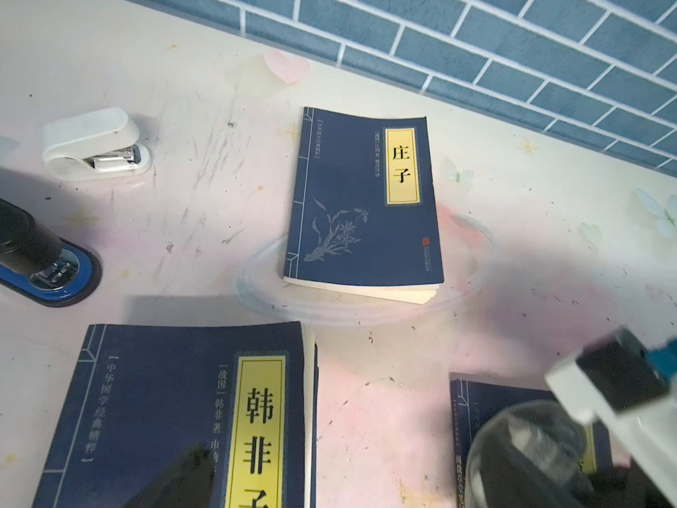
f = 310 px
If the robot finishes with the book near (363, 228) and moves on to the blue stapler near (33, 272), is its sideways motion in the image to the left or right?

left

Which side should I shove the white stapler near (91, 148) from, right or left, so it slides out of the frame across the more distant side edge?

left

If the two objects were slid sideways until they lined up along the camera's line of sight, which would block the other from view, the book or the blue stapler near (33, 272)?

the blue stapler

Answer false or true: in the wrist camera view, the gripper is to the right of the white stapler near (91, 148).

true

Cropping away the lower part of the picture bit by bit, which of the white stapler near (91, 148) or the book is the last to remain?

the white stapler

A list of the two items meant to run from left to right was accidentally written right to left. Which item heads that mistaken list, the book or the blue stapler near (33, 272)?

the book

